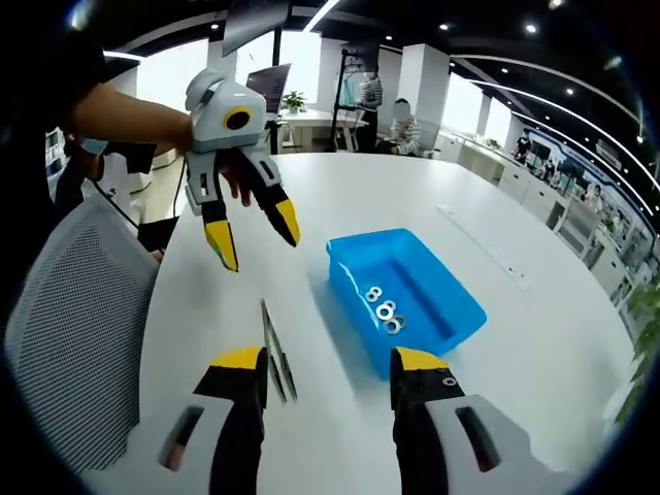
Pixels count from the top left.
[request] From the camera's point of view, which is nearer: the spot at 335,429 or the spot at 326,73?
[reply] The spot at 335,429
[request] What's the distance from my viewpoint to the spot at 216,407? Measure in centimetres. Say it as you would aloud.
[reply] Five centimetres
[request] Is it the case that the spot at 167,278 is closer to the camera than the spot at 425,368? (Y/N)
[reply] N
